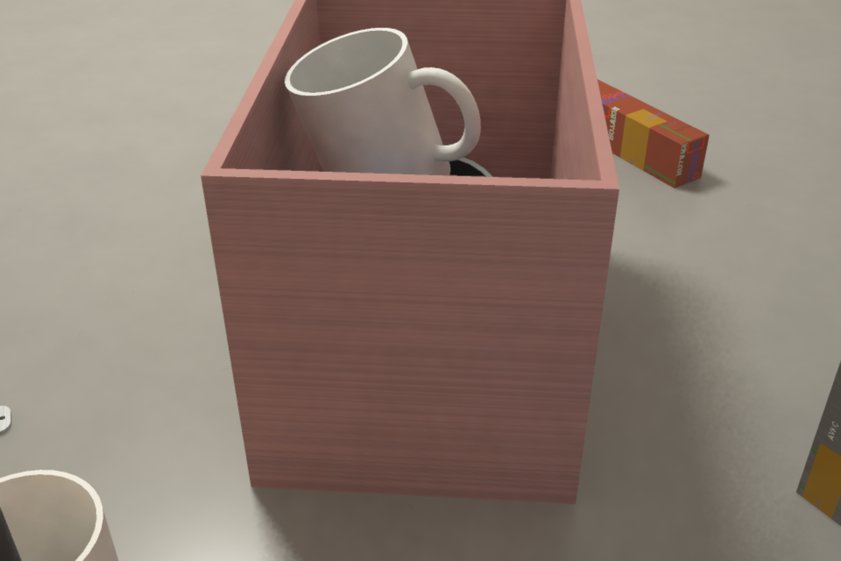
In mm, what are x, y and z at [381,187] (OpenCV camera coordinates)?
(-19, -45, 445)

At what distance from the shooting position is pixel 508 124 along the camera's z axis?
0.741 m

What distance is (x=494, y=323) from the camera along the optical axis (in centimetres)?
48.9

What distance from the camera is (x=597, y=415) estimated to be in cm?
62.8

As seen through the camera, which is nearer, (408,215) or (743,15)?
(408,215)

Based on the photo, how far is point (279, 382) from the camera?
524mm

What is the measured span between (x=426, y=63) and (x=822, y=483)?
405 millimetres

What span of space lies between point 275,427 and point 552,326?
0.577 ft

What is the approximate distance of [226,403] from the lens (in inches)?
25.13

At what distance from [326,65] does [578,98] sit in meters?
0.165

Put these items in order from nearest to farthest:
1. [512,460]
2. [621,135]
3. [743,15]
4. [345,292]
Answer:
[345,292]
[512,460]
[621,135]
[743,15]

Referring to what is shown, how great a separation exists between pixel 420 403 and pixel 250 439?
10.7 cm

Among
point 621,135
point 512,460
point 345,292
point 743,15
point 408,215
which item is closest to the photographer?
point 408,215

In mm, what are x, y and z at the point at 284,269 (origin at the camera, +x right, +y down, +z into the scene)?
(-70, -6, 478)

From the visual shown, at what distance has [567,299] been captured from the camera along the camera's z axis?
1.562ft

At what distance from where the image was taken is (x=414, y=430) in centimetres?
53.9

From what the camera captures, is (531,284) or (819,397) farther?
(819,397)

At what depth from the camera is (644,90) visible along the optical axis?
3.453 feet

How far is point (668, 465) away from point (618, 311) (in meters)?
0.160

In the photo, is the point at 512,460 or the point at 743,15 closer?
the point at 512,460

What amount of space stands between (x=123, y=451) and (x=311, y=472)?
0.132m

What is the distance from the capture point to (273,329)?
0.502 meters

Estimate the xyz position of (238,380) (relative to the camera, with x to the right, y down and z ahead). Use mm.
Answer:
(-103, 57, 526)
